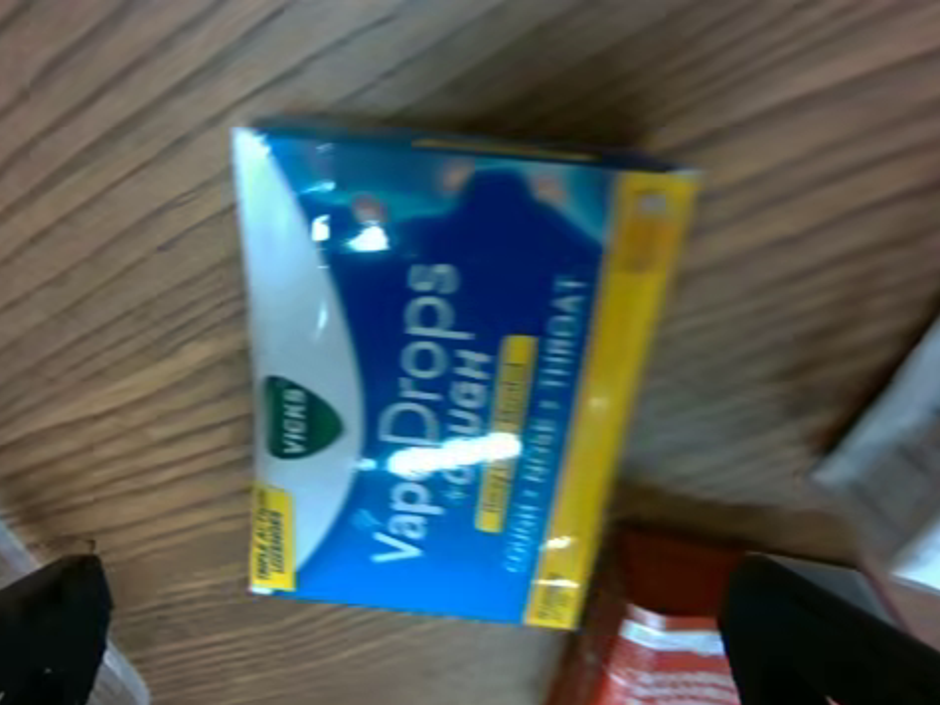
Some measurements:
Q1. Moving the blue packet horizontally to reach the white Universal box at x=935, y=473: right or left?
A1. right

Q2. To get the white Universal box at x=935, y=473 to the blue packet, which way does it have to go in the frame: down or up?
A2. up

